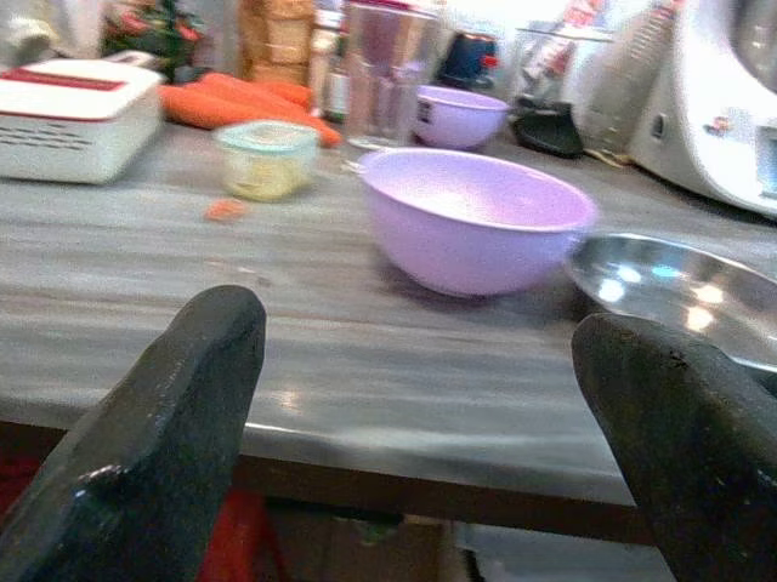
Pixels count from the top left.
Can the hand, opened 1.8 inches, get around the small lidded tub at x=262, y=158?
no
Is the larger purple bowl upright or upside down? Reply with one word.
Upright
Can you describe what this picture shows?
A gripper's two dark fingers reach toward a cluttered grey kitchen counter with purple bowls, a metal bowl, carrots and various containers.
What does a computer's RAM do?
Temporarily holds data in use
How far into the scene is the small lidded tub at x=262, y=158, counting from the camera in inches? A rough figure will do. Spell it out.
fifteen inches
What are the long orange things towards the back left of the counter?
Carrots
